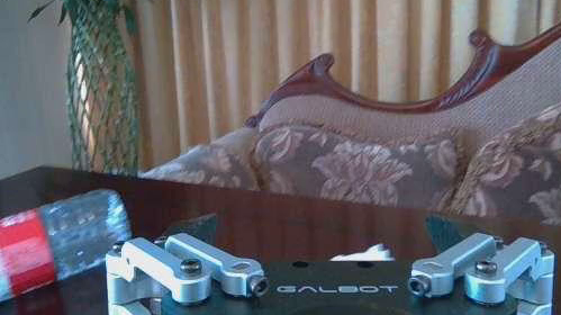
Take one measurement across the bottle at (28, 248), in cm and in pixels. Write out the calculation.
Physical size ≈ 5.9 cm
Opposite edges: (15, 215), (42, 284)
Size in the image = √((42 − 15)² + (284 − 215)²) = 74 px
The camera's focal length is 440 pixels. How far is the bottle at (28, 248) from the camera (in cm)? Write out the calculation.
Distance = focal length × physical size ÷ size in the image = 440 × 5.9 ÷ 74 = 35.1 cm
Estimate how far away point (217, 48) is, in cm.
245.6
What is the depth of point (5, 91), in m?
2.377
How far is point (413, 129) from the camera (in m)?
1.559
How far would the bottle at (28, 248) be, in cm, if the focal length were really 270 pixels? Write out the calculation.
Distance = focal length × physical size ÷ size in the image = 270 × 5.9 ÷ 74 = 21.5 cm
